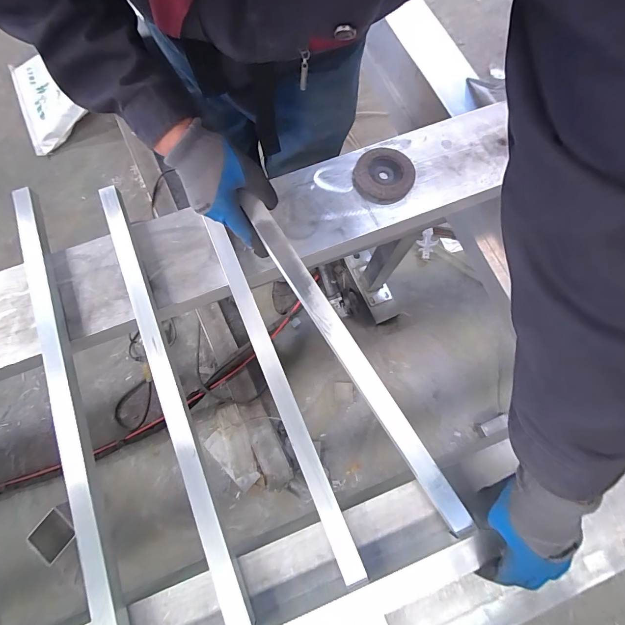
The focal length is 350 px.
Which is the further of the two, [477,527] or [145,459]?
[145,459]

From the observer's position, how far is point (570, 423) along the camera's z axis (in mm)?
291

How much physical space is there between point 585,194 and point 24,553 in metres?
1.468

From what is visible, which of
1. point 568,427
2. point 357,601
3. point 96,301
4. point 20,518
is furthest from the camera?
point 20,518

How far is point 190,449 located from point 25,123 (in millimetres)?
1678

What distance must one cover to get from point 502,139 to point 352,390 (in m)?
0.790

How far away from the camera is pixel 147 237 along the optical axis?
52.5 centimetres

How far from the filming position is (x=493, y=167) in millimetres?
596

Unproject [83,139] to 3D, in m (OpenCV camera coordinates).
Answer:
(-0.924, -0.699, 1.310)

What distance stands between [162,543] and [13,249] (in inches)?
45.51

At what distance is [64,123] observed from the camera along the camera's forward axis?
1.277 m

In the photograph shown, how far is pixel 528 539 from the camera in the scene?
14.09 inches

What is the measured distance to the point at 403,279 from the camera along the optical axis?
4.093 ft

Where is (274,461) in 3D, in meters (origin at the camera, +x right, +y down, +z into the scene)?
(-0.116, 0.428, 1.030)

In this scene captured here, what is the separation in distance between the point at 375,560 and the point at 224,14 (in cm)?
56.4

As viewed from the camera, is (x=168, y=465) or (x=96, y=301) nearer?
(x=96, y=301)

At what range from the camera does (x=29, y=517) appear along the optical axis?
40.17 inches

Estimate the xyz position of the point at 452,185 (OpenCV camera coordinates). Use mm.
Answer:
(228, -211, 583)

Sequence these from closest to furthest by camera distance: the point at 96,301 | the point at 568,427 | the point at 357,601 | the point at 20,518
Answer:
the point at 568,427 → the point at 357,601 → the point at 96,301 → the point at 20,518

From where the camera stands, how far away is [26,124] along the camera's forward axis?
133.1cm

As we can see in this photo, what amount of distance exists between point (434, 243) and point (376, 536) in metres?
1.027

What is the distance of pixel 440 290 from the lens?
1.243 m

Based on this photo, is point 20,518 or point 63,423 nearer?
point 63,423
